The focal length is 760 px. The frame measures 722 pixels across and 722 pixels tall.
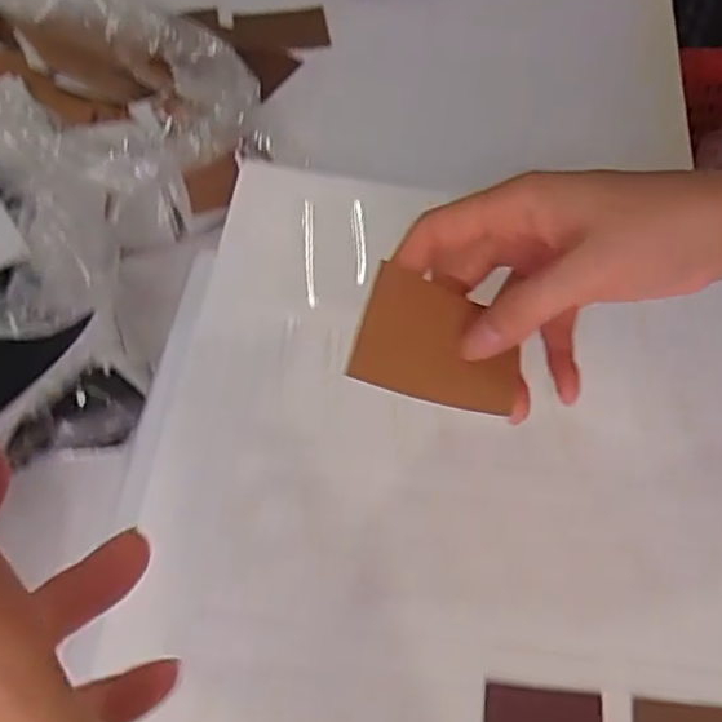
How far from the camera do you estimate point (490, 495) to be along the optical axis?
0.36 metres

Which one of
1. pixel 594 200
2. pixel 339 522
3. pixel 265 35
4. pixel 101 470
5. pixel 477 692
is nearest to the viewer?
pixel 594 200

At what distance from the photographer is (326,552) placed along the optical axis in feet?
1.12

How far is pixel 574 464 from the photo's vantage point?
1.199 feet

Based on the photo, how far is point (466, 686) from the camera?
1.019ft

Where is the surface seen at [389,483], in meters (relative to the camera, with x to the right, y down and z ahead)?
(0.014, 0.057, 0.358)

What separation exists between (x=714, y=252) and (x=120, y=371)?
0.28 m

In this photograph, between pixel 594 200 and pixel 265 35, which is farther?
pixel 265 35

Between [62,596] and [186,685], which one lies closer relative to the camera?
[62,596]

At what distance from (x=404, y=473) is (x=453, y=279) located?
9.7cm

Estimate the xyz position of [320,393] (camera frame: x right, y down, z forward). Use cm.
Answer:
(-1.9, 1.5, 37.4)

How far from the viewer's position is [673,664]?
1.028 feet

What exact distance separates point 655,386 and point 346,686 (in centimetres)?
20.3

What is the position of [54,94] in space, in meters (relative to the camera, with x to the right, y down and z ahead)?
(-0.176, -0.155, 0.457)

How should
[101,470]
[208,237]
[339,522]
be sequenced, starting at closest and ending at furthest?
[339,522], [101,470], [208,237]

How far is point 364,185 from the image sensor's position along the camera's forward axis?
442mm

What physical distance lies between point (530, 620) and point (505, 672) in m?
0.02

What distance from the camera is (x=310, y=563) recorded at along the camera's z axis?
33.7 cm

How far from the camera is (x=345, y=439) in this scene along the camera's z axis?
36.6cm

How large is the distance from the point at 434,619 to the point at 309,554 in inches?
2.39

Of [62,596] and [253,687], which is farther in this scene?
[253,687]

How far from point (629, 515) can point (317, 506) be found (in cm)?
14.7

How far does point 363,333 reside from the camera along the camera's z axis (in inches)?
11.56
